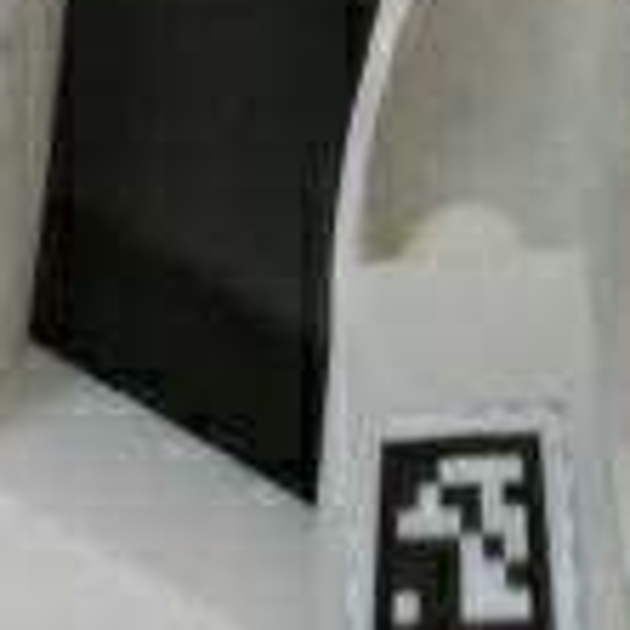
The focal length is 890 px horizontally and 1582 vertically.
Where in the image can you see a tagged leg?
(473,587)

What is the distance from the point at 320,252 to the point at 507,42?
0.04 metres

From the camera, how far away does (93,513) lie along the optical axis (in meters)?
0.15

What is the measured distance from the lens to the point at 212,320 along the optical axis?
0.555 feet

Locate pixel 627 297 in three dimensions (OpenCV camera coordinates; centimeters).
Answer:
(5.3, -0.2, 14.9)

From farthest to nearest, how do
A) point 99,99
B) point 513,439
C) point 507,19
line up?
point 99,99
point 507,19
point 513,439

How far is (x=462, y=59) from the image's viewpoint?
0.15 m

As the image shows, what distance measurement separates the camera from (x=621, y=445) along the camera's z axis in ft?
0.50

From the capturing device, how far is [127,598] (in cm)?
14.8

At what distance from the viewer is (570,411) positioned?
111mm

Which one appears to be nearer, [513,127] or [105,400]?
[513,127]

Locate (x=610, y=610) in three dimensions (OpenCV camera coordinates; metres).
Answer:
(0.032, 0.018, 0.095)

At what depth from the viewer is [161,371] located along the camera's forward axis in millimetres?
173

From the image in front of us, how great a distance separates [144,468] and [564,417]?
0.08m

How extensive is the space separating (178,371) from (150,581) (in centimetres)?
3.1

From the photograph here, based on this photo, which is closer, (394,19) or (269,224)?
(394,19)

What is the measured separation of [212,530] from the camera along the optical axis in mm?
159

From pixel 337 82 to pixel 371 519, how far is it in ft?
0.20
